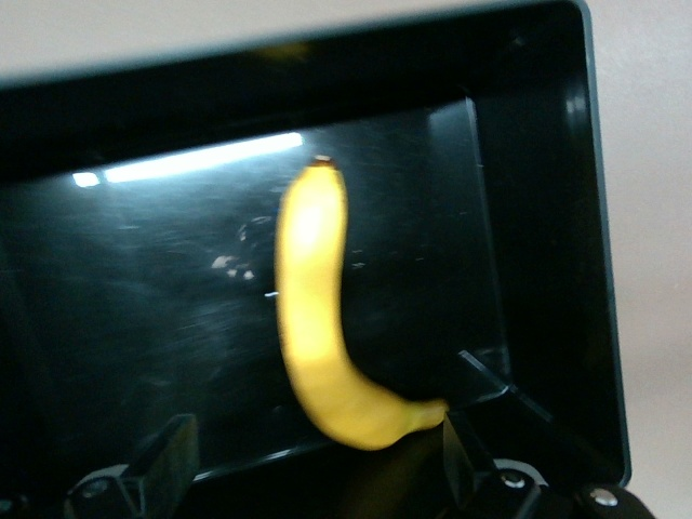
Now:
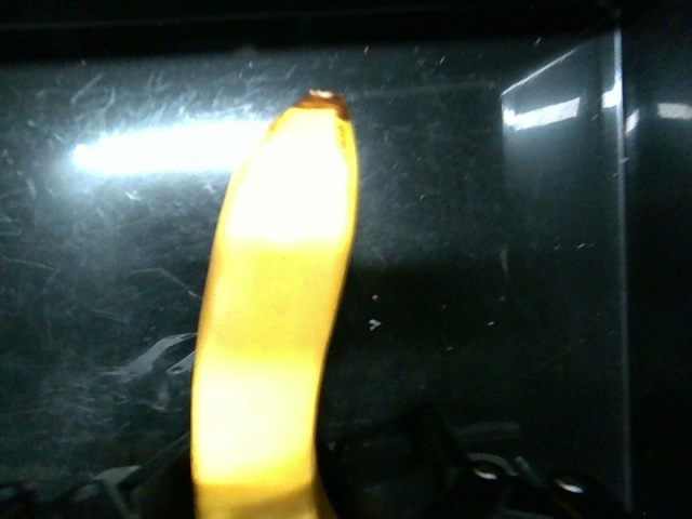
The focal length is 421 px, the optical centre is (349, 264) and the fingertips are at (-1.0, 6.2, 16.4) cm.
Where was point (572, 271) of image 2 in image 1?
[459, 227]
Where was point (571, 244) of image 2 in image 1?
[457, 213]
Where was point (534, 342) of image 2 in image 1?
[445, 266]
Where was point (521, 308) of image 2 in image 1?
[435, 249]
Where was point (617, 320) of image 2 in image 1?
[486, 251]
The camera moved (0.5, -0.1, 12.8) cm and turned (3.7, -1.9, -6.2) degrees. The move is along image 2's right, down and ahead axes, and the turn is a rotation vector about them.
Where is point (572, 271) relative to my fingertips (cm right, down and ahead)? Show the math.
In image 1: (459, 227)
Lens distortion: small
With the camera's turn undone = (459, 227) rotated by (-3.7, 1.9, 6.2) degrees = (476, 267)
Disparity in x = 476 - 572 = -96 px
Pixels from centre = 476 - 349 = 127 px
Depth = (focal length · move right - pixels from centre · move ahead) / disparity = (421 · 0.5 - 127 · 12.8) / (-96) = (210.5 - 1625.6) / (-96) = -1415.1 / (-96) = 14.7 cm
Right of the camera = (x - centre x) · depth / focal length = (572 - 349) · 14.7 / 421 = 7.8 cm
Down from the camera = (y - centre y) · depth / focal length = (271 - 264) · 14.7 / 421 = 0.2 cm
Offset = (right, down, depth) - fingertips = (7.8, 0.2, 14.7) - (-1.0, 6.2, 16.4) = (8.8, -6.0, -1.7) cm
Is that point where the fingertips would close? no
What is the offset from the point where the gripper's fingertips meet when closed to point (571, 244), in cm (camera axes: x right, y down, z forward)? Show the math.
In image 1: (457, 213)
Lens distortion: small
With the camera's turn undone = (457, 213) rotated by (-3.7, 1.9, 6.2) degrees = (475, 253)
Disparity in x = 475 - 571 = -96 px
Pixels from centre = 475 - 349 = 126 px
Depth = (focal length · move right - pixels from centre · move ahead) / disparity = (421 · 0.5 - 126 · 12.8) / (-96) = (210.5 - 1612.8) / (-96) = -1402.3 / (-96) = 14.6 cm
Right of the camera = (x - centre x) · depth / focal length = (571 - 349) · 14.6 / 421 = 7.7 cm
Down from the camera = (y - centre y) · depth / focal length = (244 - 264) · 14.6 / 421 = -0.7 cm
Offset = (right, down, depth) - fingertips = (7.7, -0.7, 14.6) - (-1.0, 6.2, 16.4) = (8.7, -6.9, -1.8) cm
Is that point where the fingertips would close? no
